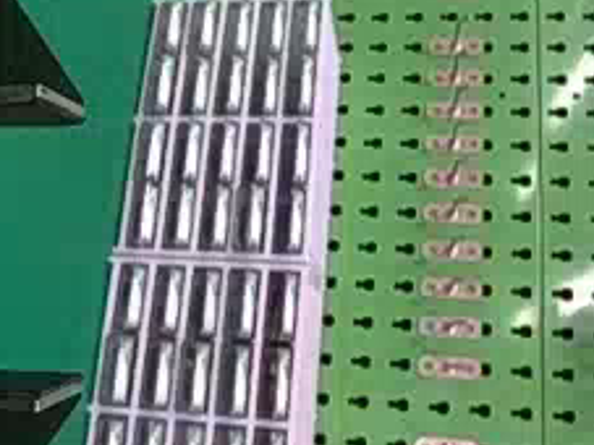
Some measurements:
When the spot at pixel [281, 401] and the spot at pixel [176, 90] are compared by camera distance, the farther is the spot at pixel [176, 90].
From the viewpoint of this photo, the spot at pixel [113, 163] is 645 mm away.
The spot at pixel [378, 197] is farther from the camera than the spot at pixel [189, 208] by 126 mm.
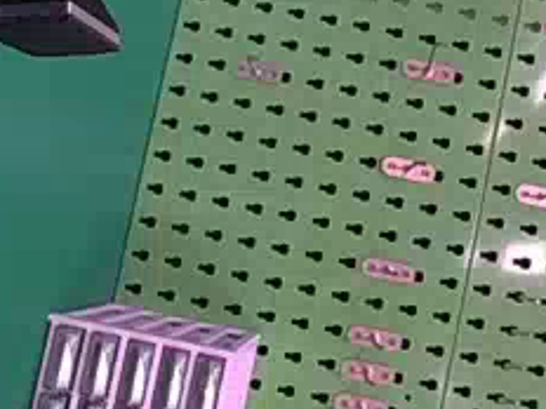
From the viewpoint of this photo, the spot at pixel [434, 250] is 708 mm away.
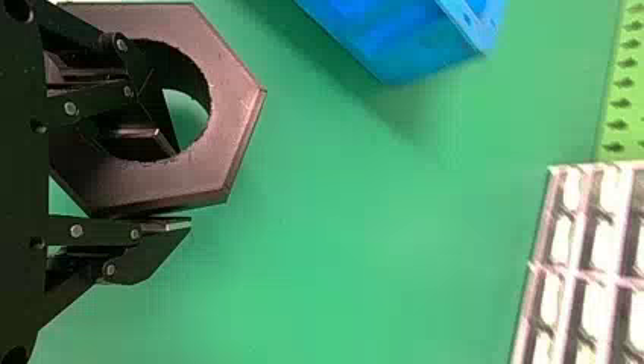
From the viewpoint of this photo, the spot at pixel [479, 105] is 414 mm away.
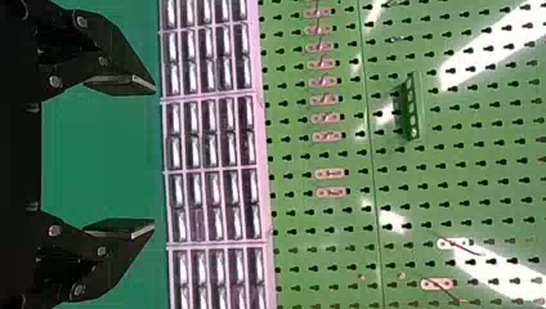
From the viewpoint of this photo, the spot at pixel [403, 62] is 742 mm away.
